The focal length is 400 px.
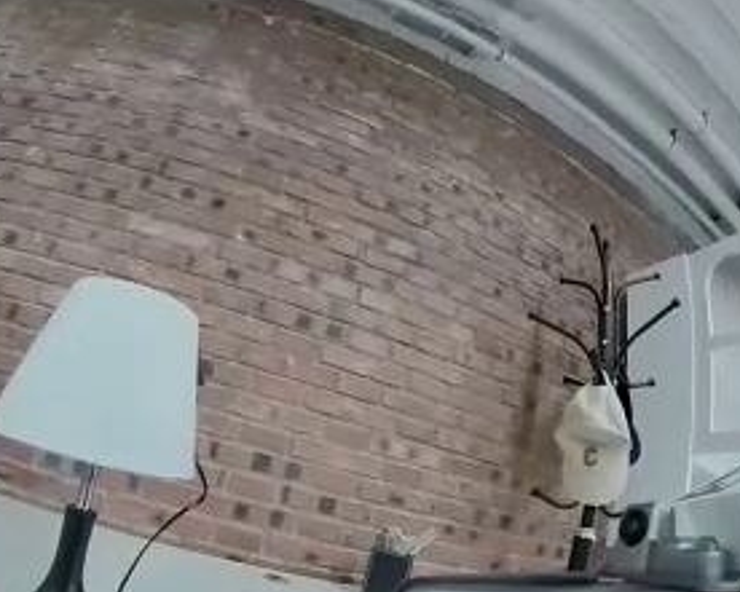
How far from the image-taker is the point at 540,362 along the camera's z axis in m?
1.25

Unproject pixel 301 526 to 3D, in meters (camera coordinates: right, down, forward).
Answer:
(-0.137, 0.516, 0.804)

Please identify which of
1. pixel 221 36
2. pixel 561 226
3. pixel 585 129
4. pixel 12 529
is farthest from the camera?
pixel 585 129

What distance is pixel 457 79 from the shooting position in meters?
1.57

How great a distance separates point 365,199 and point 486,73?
3.090 ft

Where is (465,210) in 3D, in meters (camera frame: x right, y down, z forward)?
(0.297, -0.269, 1.323)

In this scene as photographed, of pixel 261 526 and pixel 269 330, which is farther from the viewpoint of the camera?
pixel 269 330

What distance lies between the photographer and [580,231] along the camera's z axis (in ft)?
5.11

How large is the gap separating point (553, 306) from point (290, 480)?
1015mm

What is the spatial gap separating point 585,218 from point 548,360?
66.3 cm

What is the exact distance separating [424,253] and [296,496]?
749 mm

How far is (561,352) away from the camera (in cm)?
131.1

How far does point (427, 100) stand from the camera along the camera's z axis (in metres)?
1.45

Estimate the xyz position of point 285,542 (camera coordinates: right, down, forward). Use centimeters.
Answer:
(-17.0, 54.6, 77.5)

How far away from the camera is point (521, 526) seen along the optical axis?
3.449 feet

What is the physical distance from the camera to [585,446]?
860mm

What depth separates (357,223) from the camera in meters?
1.14

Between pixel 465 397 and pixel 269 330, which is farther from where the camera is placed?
pixel 465 397

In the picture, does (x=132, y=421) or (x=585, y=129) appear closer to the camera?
(x=132, y=421)

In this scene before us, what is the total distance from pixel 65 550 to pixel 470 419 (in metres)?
1.00

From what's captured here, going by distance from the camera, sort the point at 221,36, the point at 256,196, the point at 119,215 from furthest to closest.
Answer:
the point at 221,36 → the point at 256,196 → the point at 119,215

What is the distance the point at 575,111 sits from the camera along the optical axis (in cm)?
163.2

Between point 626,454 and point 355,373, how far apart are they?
2.149 ft
